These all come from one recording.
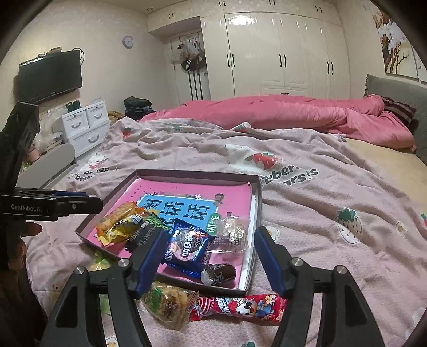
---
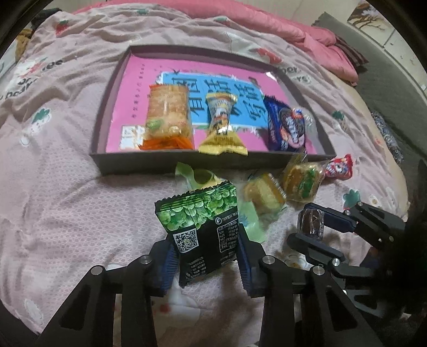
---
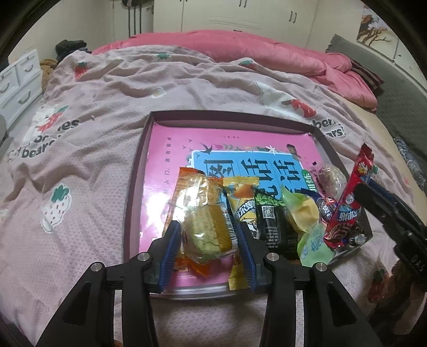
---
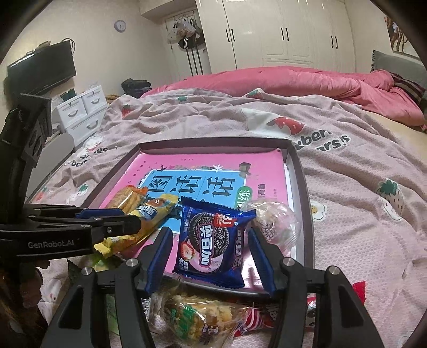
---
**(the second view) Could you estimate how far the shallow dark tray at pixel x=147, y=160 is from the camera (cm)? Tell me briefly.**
Maybe 12.8 centimetres.

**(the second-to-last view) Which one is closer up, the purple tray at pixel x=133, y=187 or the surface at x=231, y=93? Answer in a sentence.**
The purple tray at pixel x=133, y=187 sits closer.

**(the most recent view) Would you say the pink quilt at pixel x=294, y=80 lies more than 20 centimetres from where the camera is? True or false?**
True.

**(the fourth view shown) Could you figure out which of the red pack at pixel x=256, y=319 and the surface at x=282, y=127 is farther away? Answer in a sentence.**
The surface at x=282, y=127, it's more distant.

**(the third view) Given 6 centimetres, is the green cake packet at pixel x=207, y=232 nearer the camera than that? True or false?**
False.

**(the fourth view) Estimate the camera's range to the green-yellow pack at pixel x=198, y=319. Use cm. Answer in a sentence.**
The green-yellow pack at pixel x=198, y=319 sits about 8.2 centimetres away.

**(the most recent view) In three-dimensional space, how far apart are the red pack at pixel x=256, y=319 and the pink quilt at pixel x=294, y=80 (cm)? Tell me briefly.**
About 73.7 centimetres apart.

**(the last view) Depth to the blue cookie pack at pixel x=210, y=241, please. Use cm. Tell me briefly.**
Roughly 12.8 centimetres from the viewpoint.

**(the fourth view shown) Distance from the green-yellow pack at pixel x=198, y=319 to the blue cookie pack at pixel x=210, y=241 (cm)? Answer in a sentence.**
The distance is about 6.3 centimetres.

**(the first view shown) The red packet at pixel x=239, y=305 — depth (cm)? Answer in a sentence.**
It's 12.9 centimetres away.

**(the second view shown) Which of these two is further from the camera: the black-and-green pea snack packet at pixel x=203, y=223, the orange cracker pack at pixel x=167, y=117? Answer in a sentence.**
That would be the orange cracker pack.

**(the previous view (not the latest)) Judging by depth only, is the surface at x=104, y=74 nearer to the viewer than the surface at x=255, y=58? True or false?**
True.

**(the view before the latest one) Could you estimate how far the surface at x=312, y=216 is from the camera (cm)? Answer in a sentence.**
That's 12.4 centimetres.

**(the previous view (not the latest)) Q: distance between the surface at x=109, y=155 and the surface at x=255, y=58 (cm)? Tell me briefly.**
Approximately 60.8 centimetres.

